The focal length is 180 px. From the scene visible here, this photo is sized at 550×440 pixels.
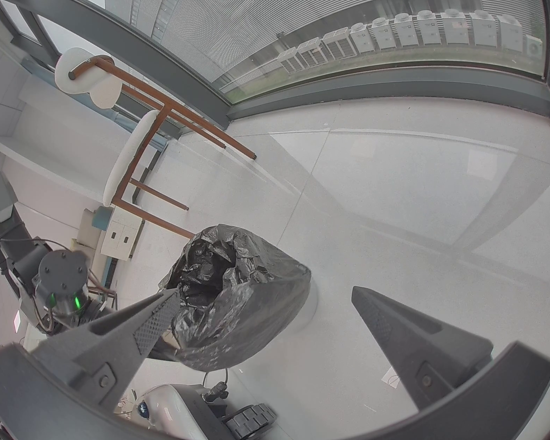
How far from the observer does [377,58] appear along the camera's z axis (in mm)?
386

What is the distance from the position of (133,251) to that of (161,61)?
1899 millimetres

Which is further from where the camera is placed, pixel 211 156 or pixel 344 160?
pixel 211 156

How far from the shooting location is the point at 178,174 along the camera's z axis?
1368 mm

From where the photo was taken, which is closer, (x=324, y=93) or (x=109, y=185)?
(x=109, y=185)

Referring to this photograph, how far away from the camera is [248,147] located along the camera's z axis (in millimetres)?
780

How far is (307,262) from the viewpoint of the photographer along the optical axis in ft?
1.46

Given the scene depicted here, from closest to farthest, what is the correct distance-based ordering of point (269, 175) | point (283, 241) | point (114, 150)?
point (283, 241) → point (269, 175) → point (114, 150)

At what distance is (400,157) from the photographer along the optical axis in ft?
1.18

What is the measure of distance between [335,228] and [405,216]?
157 mm

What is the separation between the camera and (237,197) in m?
0.71

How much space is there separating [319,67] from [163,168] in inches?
78.91

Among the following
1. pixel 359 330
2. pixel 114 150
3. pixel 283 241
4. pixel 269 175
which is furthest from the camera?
pixel 114 150

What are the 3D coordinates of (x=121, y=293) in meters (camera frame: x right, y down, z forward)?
(-1.777, 0.914, 1.648)

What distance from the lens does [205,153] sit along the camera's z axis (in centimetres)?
110.6

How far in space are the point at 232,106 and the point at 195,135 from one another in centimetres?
69.6

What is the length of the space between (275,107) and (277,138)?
0.641 ft

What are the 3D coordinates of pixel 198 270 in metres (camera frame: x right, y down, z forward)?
(-0.150, 0.101, 0.338)

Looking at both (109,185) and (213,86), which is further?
(213,86)

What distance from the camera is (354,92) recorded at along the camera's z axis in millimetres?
464

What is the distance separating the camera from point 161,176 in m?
1.81

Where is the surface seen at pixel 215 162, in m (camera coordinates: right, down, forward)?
(-0.332, -0.319, 0.954)

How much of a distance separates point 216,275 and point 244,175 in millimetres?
481
